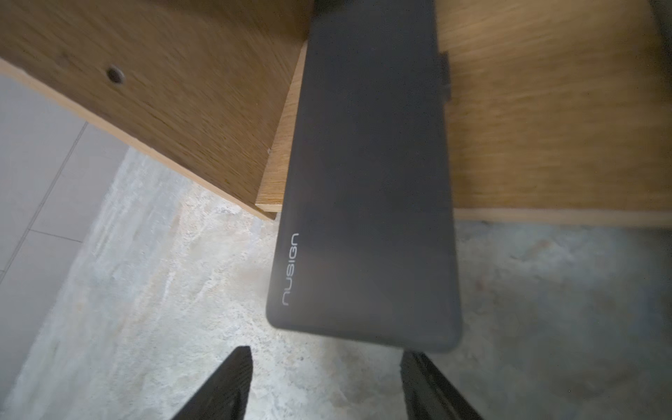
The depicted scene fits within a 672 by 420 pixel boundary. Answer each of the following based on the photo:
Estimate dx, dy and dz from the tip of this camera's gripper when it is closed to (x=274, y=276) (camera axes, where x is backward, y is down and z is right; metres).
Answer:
(-0.011, -0.027, -0.024)

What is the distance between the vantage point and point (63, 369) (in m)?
0.268

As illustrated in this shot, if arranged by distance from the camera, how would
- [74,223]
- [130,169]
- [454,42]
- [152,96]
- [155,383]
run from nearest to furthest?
[152,96] < [454,42] < [155,383] < [130,169] < [74,223]

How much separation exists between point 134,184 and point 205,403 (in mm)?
376

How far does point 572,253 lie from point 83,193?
24.86 inches

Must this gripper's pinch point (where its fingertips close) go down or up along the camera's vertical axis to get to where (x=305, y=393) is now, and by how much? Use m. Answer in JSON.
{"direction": "down", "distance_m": 0.037}

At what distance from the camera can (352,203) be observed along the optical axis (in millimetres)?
102

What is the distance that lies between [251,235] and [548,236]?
177 mm

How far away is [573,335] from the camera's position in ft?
0.285

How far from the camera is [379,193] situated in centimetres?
9.7

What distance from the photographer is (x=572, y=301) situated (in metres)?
0.090

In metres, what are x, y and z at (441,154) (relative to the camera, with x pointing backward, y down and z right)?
(-0.090, -0.023, 0.043)

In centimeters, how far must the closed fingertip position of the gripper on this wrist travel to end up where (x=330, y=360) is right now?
3.7

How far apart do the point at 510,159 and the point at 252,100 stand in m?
0.145

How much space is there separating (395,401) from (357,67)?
15.3cm

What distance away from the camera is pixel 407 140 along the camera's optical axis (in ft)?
0.322

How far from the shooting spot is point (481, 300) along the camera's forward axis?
0.103 meters

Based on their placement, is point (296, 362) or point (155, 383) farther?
point (155, 383)

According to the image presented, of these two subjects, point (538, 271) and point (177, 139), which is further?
point (177, 139)

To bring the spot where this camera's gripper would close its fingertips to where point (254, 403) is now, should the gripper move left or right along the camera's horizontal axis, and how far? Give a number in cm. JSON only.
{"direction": "left", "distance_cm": 4.4}

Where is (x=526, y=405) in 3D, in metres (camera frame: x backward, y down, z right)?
(-0.087, 0.064, 0.074)

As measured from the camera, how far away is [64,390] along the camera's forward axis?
9.93 inches

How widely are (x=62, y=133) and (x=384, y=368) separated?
0.593m

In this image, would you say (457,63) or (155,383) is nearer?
(457,63)

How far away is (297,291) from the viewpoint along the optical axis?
0.099m

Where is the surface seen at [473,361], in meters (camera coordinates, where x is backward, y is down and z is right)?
(-0.098, 0.056, 0.061)

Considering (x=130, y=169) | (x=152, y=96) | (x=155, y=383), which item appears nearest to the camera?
(x=152, y=96)
